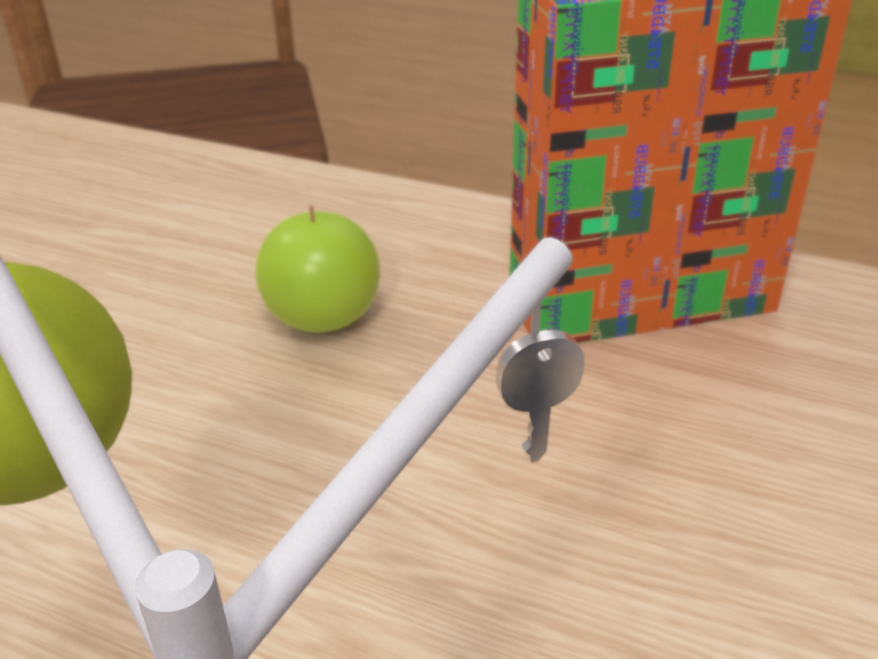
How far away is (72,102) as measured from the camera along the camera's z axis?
1464 mm

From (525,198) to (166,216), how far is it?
0.30 metres

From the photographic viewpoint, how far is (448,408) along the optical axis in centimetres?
19.5

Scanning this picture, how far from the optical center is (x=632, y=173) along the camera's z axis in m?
0.50

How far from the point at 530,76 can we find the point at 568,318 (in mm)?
140

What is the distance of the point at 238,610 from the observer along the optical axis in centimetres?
16.4

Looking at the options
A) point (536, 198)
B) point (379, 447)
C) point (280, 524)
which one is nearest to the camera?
point (379, 447)

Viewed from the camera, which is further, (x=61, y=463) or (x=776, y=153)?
(x=776, y=153)

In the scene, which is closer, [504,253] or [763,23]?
[763,23]

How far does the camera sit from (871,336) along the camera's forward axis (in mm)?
557

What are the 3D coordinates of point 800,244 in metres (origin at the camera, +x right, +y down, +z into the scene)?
(0.758, -0.177, 1.962)

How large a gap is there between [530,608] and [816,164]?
83.28 inches

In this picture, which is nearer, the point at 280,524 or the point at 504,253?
the point at 280,524

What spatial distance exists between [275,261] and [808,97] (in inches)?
11.87

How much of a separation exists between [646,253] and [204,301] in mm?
277

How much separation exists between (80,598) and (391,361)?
0.21m

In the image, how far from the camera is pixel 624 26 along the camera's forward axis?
447mm

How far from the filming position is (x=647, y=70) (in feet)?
1.52

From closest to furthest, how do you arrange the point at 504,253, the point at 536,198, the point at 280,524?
1. the point at 280,524
2. the point at 536,198
3. the point at 504,253

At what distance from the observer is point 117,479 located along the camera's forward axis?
7.33 inches

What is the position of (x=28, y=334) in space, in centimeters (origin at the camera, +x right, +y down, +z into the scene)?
(-8.8, 0.1, 20.0)

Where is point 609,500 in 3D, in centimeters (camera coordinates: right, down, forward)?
(8.3, 8.3, 45.5)

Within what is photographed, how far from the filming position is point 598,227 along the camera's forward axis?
20.10 inches
